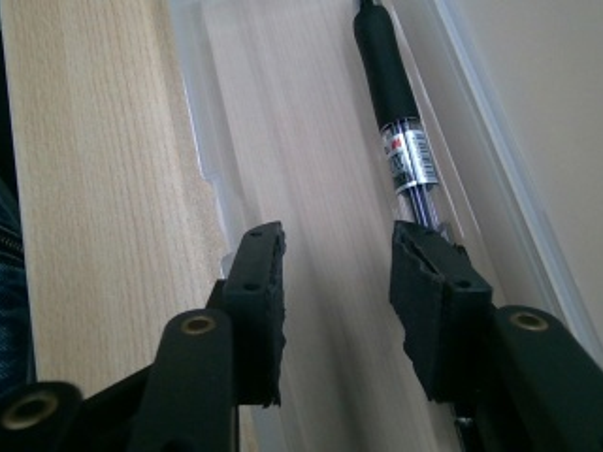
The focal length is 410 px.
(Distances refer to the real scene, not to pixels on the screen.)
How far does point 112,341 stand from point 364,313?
2.82 inches

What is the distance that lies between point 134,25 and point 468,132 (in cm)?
11.8

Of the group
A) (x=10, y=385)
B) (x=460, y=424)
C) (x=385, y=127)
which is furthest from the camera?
(x=10, y=385)

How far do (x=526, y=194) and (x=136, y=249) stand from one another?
0.12 meters

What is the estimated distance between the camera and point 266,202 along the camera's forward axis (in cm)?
12.2

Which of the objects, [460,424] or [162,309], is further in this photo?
[162,309]

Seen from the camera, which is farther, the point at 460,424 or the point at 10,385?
the point at 10,385

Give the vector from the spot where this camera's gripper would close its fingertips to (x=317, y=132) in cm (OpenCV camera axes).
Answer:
(-0.4, -3.5, 1.4)

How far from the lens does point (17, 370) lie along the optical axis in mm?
153

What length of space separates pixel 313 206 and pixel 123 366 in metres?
0.07

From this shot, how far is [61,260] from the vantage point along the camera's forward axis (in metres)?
0.12

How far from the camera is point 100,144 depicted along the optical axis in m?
0.13

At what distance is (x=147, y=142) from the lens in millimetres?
130

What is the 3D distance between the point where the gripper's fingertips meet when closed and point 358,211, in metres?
0.01

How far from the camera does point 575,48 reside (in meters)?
0.13

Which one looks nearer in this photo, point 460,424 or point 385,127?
point 460,424

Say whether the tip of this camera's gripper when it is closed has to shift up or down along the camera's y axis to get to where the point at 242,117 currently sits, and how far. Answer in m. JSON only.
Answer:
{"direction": "up", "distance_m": 0.041}

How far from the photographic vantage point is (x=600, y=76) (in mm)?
123

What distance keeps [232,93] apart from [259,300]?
0.282 ft

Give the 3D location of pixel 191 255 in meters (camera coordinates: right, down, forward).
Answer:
(-0.032, 0.009, 0.120)

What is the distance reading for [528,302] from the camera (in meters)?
0.11

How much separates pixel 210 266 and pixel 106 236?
0.03m

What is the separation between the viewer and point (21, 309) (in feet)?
0.52

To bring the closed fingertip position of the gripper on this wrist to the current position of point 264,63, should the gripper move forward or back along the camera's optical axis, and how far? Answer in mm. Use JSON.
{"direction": "forward", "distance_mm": 22}

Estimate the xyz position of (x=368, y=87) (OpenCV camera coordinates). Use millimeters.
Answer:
(21, -44, 129)

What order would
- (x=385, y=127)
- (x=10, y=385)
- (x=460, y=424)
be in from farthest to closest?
(x=10, y=385)
(x=385, y=127)
(x=460, y=424)

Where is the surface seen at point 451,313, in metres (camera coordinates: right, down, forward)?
(0.025, 0.015, 0.068)
